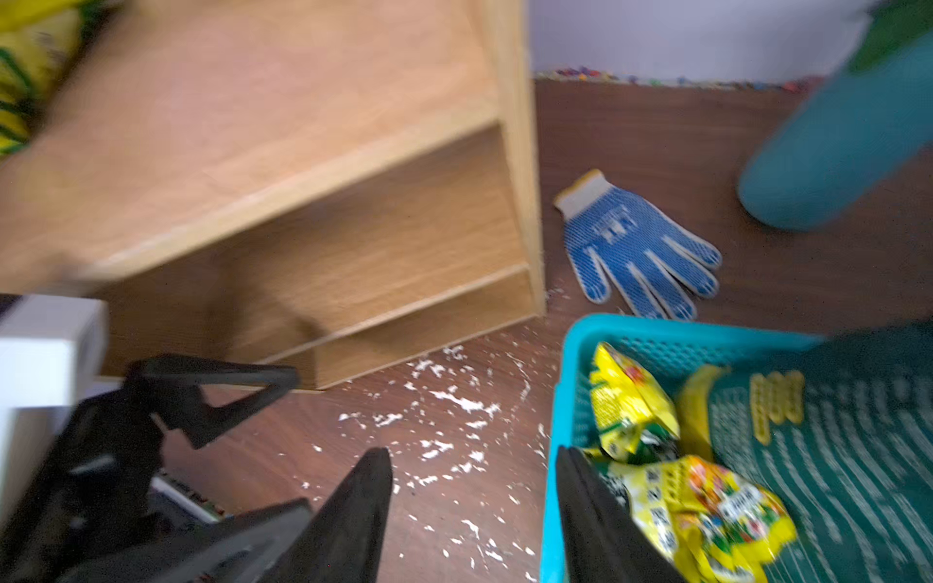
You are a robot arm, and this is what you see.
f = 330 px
gap between jaw tips and the blue dotted glove?
A. 68.3 centimeters B. 39.0 centimeters C. 119.6 centimeters D. 209.6 centimeters
B

In the left-right direction, how far is the blue basket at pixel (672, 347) from the fingers?
A. left: 18.0 centimeters B. right: 18.0 centimeters
B

Measure the sideways offset of the blue vase from the jaws.
A. left: 32.9 centimeters B. right: 32.9 centimeters
B

How far to go forward till I'm level with the blue basket?
A. 17.6 centimeters B. 37.8 centimeters
A

Would the blue vase remain out ahead of the end effector after it moves 11 centimeters forward?
A. No B. Yes
B

